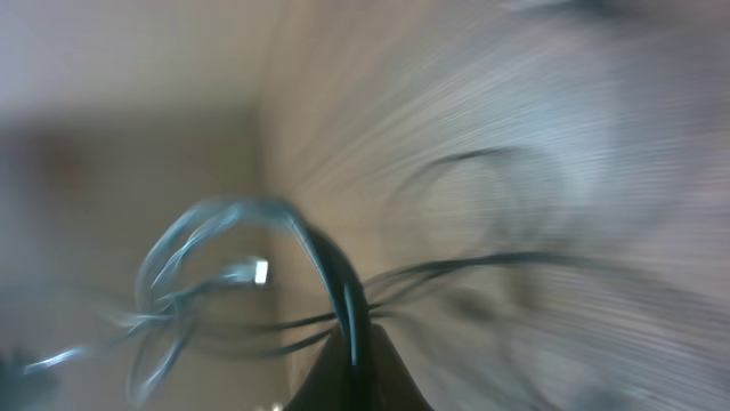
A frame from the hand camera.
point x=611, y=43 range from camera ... 14.8 centimetres
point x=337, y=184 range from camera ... 45.1 centimetres
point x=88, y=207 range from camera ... 85.5 centimetres
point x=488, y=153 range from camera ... 21.7 centimetres
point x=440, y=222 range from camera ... 26.7 centimetres
